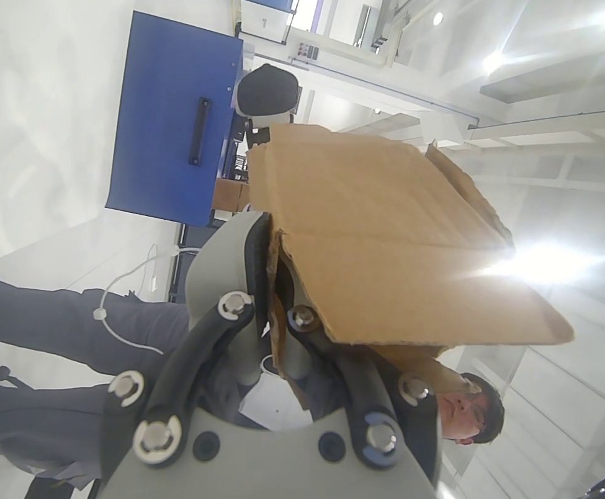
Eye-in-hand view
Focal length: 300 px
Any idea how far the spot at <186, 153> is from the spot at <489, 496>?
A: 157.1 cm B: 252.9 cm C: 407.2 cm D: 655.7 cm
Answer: D
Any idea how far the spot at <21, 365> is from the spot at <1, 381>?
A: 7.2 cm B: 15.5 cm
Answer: B
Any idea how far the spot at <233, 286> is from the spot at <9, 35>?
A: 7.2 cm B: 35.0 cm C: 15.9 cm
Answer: B
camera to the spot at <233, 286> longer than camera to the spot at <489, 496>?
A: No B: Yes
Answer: A
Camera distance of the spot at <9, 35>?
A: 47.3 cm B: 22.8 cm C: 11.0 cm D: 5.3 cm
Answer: B
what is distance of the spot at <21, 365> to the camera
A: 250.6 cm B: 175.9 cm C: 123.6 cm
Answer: C
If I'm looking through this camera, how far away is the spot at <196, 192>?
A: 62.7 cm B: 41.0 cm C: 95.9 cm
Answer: A
